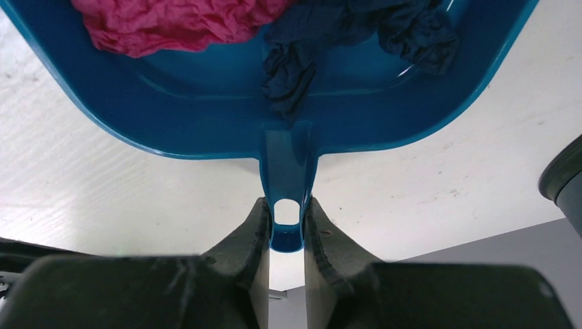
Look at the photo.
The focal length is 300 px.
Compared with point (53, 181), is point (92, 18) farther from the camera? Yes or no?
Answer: no
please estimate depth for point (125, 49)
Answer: about 89 millimetres
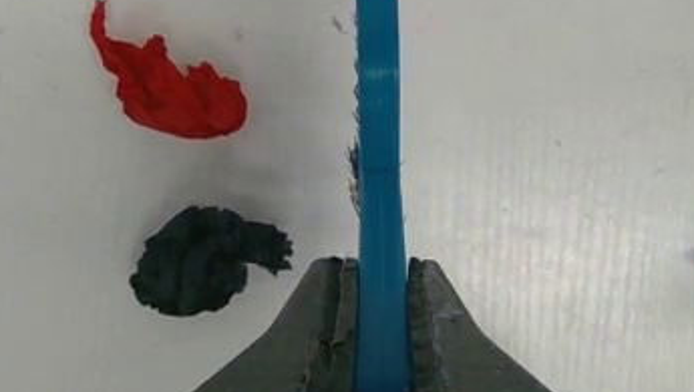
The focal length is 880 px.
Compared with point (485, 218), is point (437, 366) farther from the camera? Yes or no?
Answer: no
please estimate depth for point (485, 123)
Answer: about 305 millimetres
